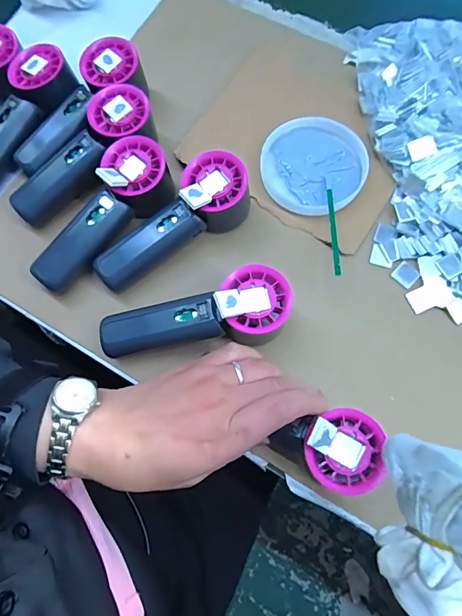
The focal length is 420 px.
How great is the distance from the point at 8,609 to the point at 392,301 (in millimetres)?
341

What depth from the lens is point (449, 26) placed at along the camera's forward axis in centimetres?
44.3

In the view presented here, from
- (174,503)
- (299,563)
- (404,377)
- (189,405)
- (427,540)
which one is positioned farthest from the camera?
(299,563)

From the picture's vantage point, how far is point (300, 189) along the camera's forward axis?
41.2 centimetres

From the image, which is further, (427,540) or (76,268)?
(76,268)

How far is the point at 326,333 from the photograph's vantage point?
371mm

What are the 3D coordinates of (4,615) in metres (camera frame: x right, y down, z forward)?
(-0.100, 0.135, 0.186)

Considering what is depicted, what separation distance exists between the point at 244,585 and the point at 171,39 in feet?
3.433

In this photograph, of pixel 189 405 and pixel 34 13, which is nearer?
pixel 189 405

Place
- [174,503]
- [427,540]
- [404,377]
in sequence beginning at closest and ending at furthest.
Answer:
[427,540]
[404,377]
[174,503]

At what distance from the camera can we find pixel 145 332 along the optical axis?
0.343 metres

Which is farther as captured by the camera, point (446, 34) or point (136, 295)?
point (446, 34)

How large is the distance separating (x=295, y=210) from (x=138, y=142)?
0.155 metres

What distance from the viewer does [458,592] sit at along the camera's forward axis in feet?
0.645

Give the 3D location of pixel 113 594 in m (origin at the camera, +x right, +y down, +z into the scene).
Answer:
(-0.084, 0.204, 0.302)

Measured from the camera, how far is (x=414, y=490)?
223 millimetres

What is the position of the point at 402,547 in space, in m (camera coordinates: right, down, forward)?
(0.089, 0.124, 0.219)

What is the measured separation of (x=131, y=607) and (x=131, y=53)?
47.4 centimetres

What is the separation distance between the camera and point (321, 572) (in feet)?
3.140

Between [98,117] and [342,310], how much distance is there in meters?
0.284

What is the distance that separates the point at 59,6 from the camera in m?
0.494

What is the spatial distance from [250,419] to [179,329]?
104mm

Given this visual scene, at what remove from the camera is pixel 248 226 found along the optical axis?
16.10 inches
